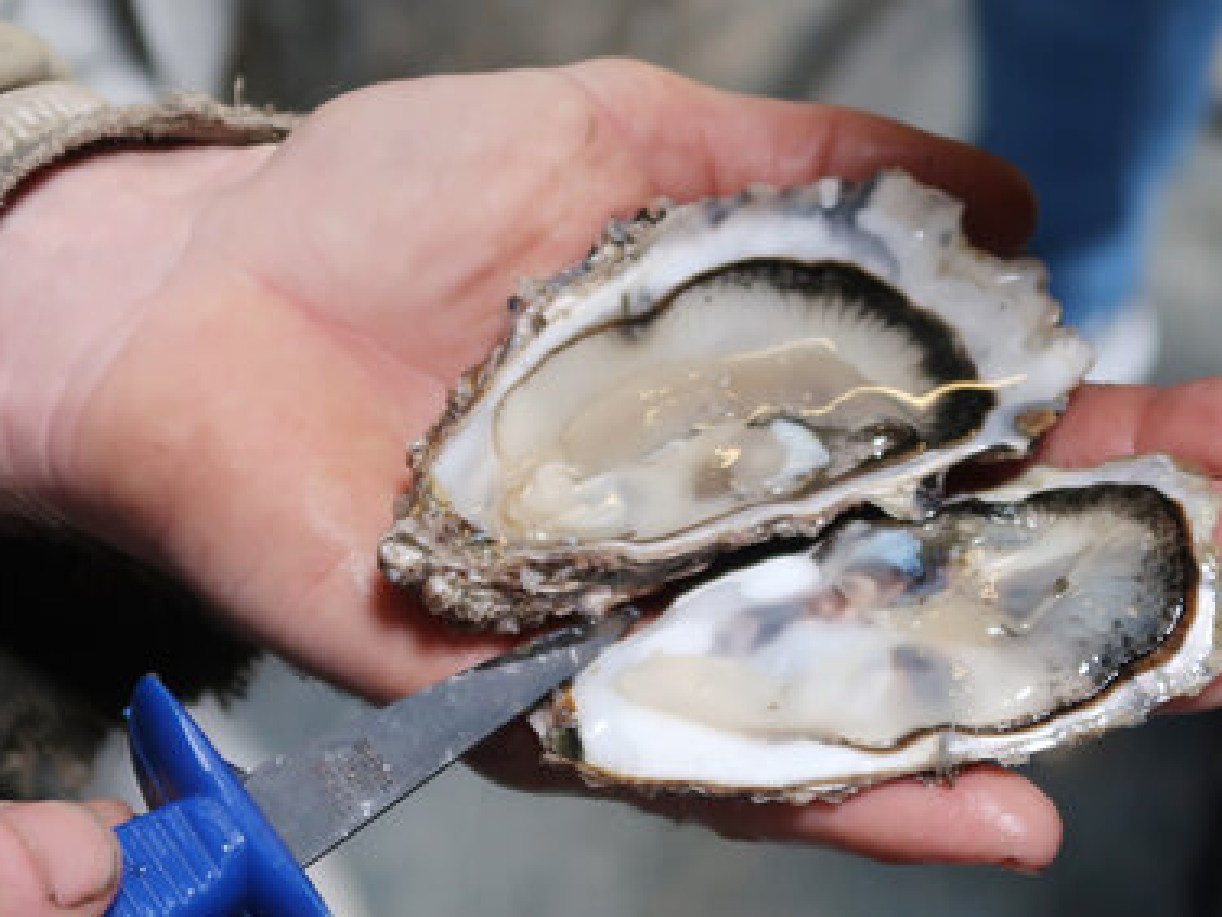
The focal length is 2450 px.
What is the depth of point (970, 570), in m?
0.360
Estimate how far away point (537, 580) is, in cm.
33.6
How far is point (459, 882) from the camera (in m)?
0.492
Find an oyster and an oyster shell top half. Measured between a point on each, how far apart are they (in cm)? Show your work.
Oyster: at (918, 645), depth ≈ 35.3 cm
Oyster shell top half: at (726, 395), depth ≈ 37.0 cm
Offset across the image ≈ 4.6 cm
Depth offset = 37.0 - 35.3 = 1.7 cm
Straight-line distance = sqrt(offset across the image^2 + depth offset^2) = sqrt(4.6^2 + 1.7^2) = 4.9 cm
